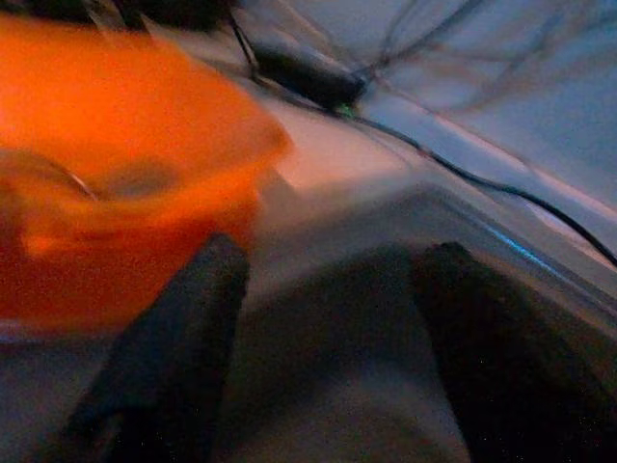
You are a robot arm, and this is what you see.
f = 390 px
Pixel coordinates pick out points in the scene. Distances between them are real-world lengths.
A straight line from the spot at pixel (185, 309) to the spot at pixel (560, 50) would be 36.1 centimeters long.
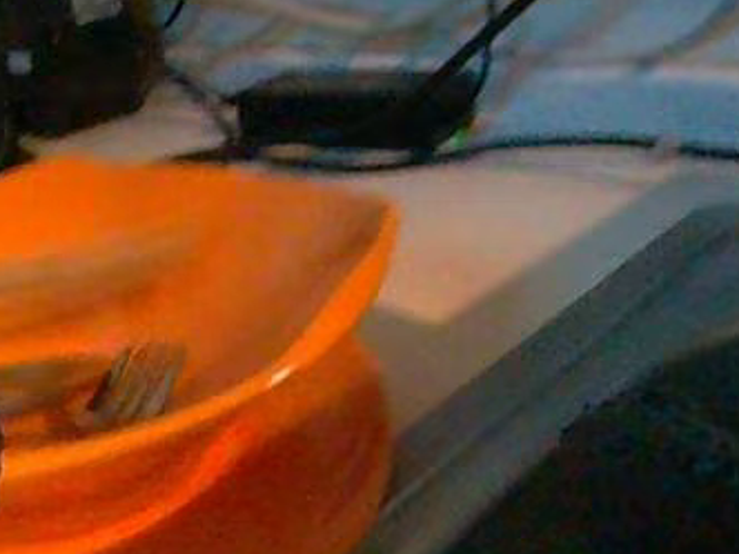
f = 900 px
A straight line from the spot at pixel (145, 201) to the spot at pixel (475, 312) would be 12.5 centimeters long.
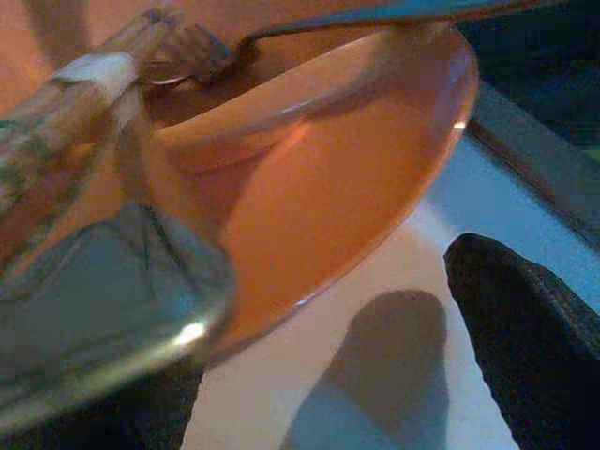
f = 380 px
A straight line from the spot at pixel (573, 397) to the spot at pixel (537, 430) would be 1.0 centimeters long.
